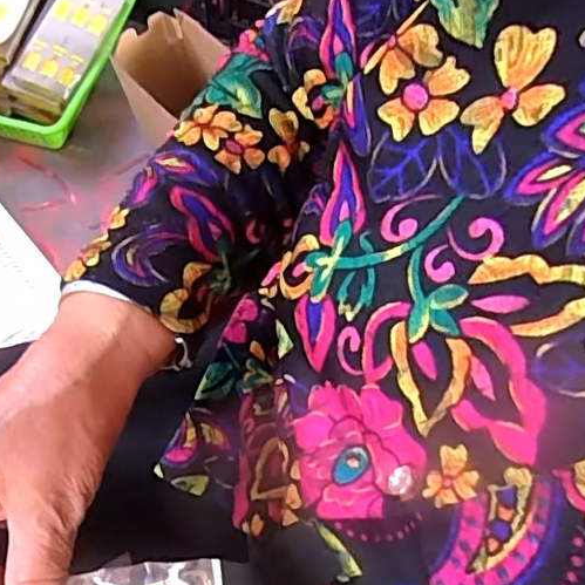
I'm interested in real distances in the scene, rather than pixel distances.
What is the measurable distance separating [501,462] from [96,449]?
139mm

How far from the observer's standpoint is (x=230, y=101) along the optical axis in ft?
1.093

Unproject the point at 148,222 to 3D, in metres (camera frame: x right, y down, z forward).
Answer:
(-0.064, -0.030, 0.288)

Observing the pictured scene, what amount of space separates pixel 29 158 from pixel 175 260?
0.806m

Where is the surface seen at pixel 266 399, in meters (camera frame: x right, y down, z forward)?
(-0.017, 0.060, 0.380)

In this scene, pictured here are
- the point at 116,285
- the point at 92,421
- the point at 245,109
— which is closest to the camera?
the point at 92,421

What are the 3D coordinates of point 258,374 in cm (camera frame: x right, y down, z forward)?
(-2.2, 4.8, 39.1)

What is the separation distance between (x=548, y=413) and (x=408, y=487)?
55 mm

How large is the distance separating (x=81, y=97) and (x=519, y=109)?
880 mm

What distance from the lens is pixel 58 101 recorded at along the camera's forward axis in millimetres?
960

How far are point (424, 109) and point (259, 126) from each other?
0.398 feet

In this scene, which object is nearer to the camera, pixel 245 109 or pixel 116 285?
pixel 116 285

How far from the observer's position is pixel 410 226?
23.3 cm

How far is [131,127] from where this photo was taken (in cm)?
100.2

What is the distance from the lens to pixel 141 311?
0.874ft

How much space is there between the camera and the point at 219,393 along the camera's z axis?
0.402 m

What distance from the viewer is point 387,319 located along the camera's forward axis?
0.777 ft

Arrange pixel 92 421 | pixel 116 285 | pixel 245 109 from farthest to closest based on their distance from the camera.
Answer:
pixel 245 109
pixel 116 285
pixel 92 421

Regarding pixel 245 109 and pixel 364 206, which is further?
pixel 245 109

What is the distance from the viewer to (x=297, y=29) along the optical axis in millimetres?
324

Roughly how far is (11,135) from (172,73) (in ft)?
0.885

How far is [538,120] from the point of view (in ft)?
0.660
